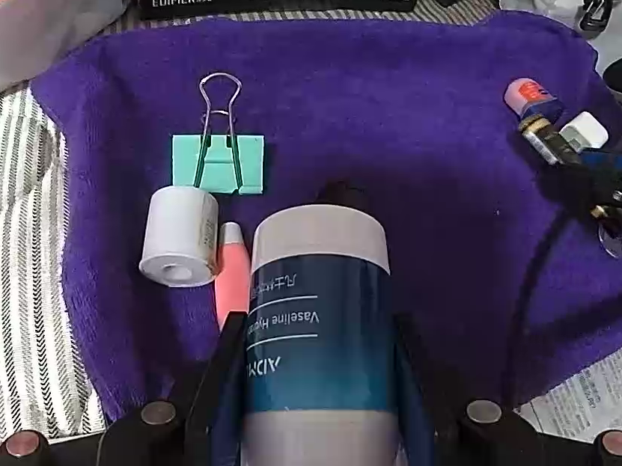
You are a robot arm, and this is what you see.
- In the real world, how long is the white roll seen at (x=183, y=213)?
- 40 mm
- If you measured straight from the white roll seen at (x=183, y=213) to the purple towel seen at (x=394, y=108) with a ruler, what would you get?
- 145 mm
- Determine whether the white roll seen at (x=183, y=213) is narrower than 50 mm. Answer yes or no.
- Yes
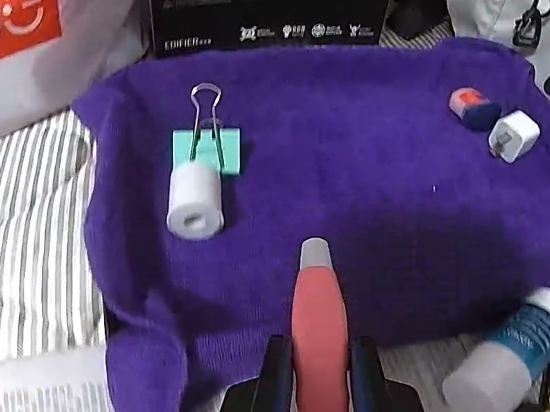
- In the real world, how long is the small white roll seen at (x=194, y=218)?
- 42 mm
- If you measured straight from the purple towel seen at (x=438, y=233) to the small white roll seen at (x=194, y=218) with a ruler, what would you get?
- 140 mm
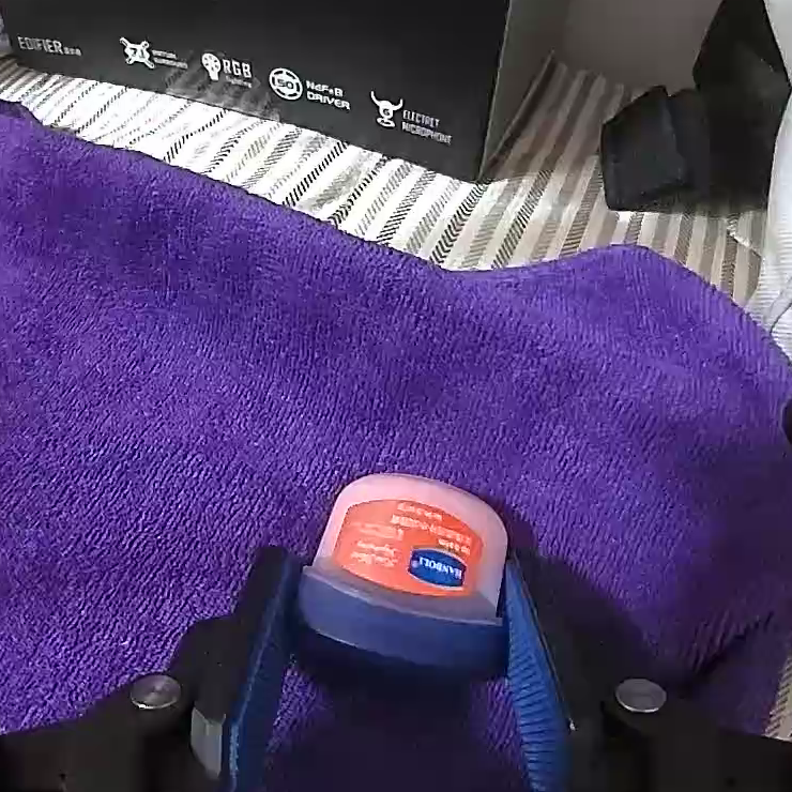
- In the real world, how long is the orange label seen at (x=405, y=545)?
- 24 mm
